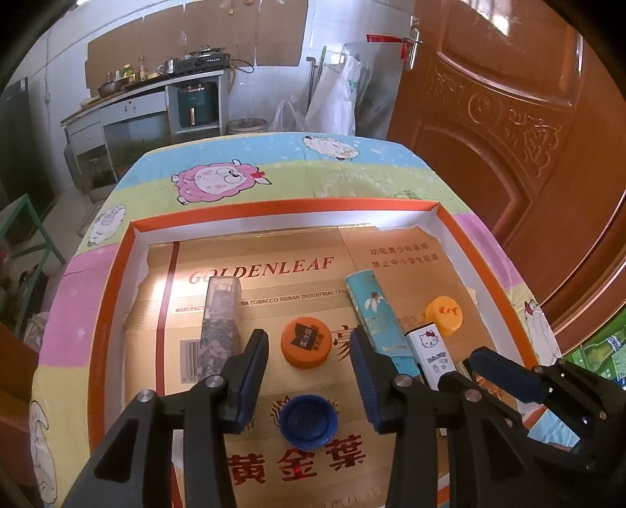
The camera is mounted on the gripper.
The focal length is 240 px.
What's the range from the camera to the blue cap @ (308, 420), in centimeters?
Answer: 10.9 cm
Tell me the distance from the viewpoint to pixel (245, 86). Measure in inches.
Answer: 51.3 in
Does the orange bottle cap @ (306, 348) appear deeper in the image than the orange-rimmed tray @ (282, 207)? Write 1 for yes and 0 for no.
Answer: 0
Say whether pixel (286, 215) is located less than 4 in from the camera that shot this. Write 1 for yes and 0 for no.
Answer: 0
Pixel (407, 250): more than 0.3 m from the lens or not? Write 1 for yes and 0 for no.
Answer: 0
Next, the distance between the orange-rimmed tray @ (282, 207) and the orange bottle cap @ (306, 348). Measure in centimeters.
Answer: 11.6 cm
